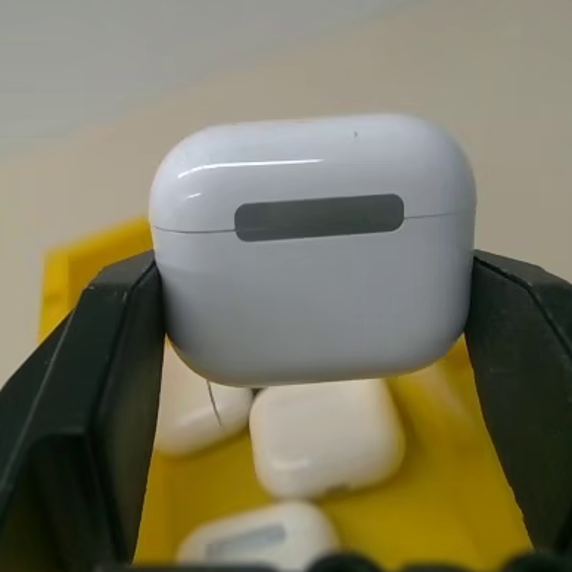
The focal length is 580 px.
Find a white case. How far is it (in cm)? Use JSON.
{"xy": [311, 254], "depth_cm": 8.5}
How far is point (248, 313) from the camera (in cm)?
8.8
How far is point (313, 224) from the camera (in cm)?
8.3
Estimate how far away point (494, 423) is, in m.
0.081
